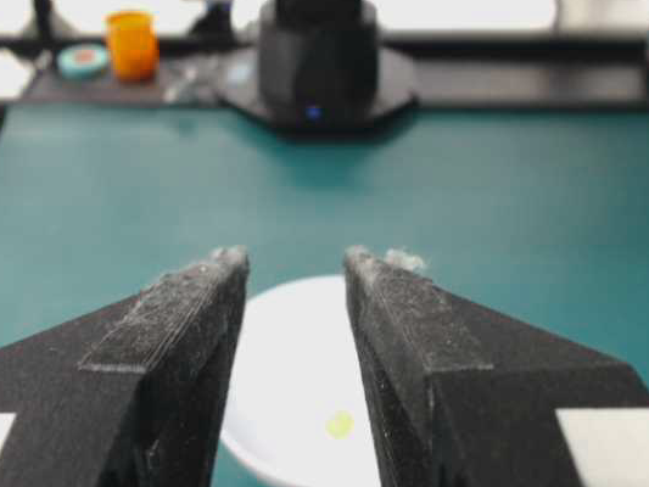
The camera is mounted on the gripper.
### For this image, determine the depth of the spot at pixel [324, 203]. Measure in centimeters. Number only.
65.7

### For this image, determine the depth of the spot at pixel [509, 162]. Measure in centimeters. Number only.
72.0

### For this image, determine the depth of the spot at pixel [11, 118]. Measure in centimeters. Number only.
76.8

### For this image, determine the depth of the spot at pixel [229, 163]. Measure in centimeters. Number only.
70.6

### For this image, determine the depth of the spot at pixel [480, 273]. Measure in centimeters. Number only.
58.5

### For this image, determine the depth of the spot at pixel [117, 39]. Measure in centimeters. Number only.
82.2

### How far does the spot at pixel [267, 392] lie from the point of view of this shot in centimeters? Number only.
45.8

